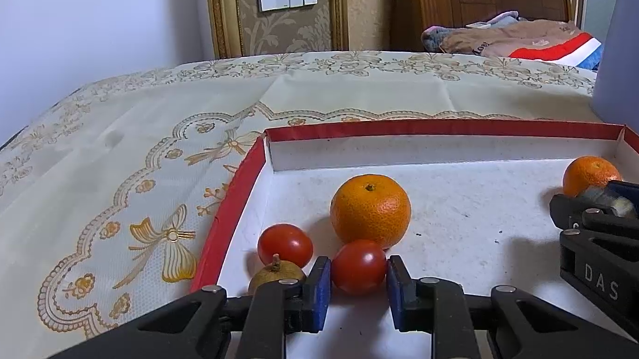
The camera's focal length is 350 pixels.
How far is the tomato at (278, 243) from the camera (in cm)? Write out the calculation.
True size ≈ 2.7 cm
Edges: (258, 242), (312, 247)
Size in pixels = √((312 − 258)² + (247 − 242)²) = 54 px
Distance from the camera = focal length × true size ÷ size in pixels = 350 × 2.7 ÷ 54 = 17.5 cm
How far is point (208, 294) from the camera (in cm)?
9.1
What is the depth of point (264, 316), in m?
0.079
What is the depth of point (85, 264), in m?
0.172
